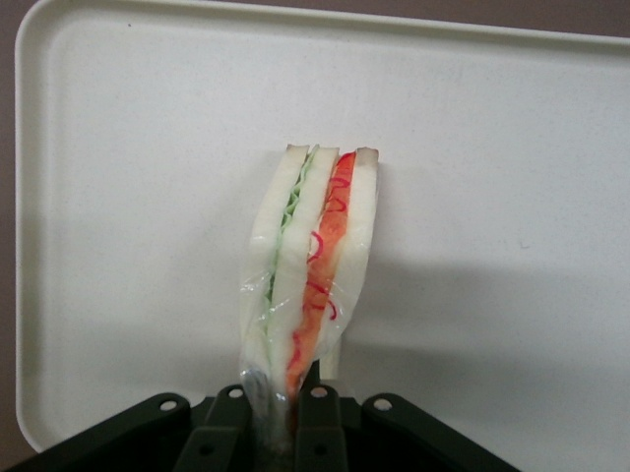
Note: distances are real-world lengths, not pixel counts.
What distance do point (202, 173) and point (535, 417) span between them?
0.782ft

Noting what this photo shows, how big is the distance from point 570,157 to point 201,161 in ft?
0.660

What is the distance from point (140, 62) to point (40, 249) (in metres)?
0.123

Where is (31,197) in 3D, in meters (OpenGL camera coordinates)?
(-0.164, 0.025, -0.217)

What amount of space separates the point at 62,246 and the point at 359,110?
188 millimetres

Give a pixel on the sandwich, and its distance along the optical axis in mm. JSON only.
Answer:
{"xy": [313, 258], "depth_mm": 136}

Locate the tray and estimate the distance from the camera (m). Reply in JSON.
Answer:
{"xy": [512, 118], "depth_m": 0.203}

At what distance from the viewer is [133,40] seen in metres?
0.207

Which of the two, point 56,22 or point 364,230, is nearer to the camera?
point 364,230

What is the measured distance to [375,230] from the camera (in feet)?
0.698

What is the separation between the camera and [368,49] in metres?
0.202

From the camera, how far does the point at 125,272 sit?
22.2cm

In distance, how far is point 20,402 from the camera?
230 mm

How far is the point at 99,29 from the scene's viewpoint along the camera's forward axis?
0.678 ft

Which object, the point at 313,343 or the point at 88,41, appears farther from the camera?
the point at 88,41

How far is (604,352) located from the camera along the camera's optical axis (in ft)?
0.708

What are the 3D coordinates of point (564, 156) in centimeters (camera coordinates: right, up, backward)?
(13.3, 4.5, -20.4)

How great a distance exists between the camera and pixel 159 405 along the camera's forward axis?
0.108 m

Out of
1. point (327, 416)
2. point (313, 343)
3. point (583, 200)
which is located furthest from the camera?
point (583, 200)
